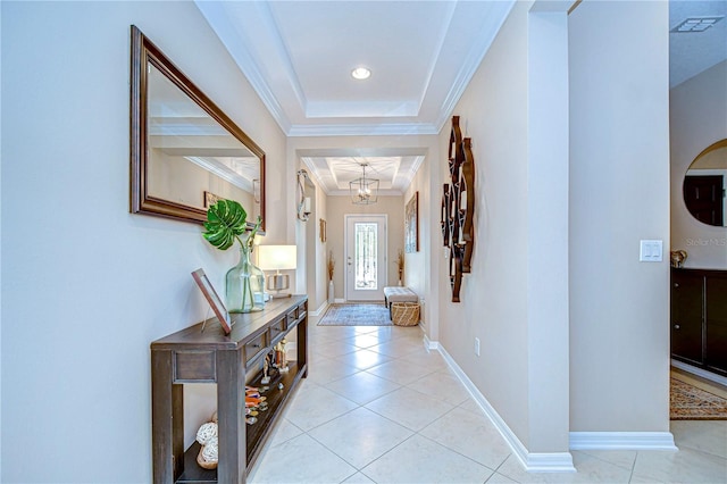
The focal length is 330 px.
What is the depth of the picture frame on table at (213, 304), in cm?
153.5
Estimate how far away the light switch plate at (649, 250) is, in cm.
187.6
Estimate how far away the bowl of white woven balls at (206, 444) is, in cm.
156.2
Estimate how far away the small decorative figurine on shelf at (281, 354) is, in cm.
283.2
